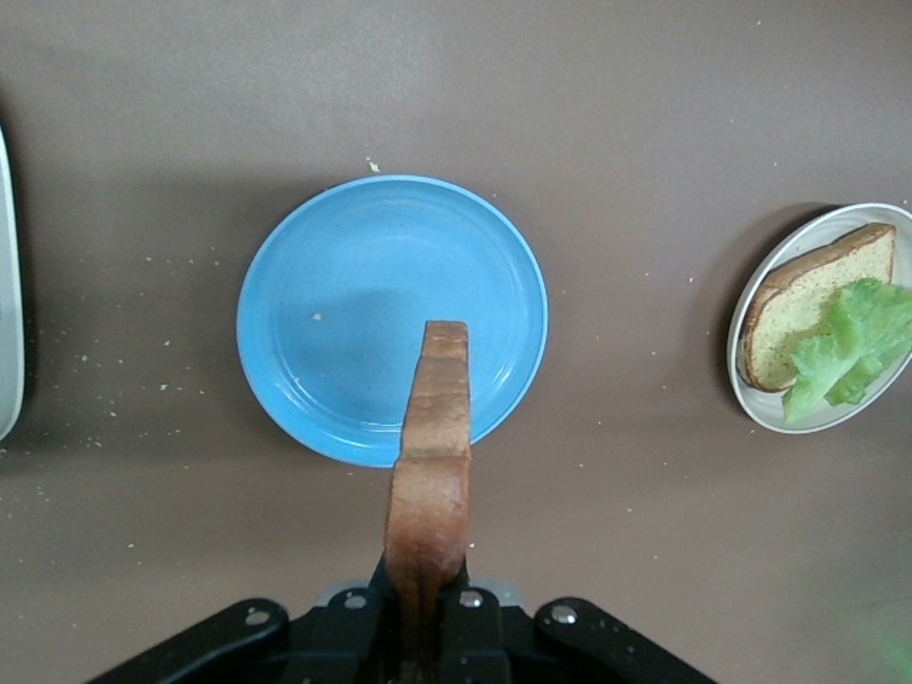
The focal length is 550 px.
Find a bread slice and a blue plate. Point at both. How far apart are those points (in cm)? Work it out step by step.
Bread slice: at (787, 309), depth ≈ 42.3 cm
Blue plate: at (385, 255), depth ≈ 35.1 cm
Gap across the image ≈ 30.1 cm
Depth gap = 42.3 − 35.1 = 7.2 cm
Total distance = √(gap across the image² + depth gap²) = √(30.1² + 7.2²) = 30.9 cm
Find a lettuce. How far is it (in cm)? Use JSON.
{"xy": [865, 328], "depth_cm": 43.2}
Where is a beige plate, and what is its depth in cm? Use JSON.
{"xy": [761, 405], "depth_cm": 47.1}
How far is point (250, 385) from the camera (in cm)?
33.9
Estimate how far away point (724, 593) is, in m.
0.574
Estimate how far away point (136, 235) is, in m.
0.317
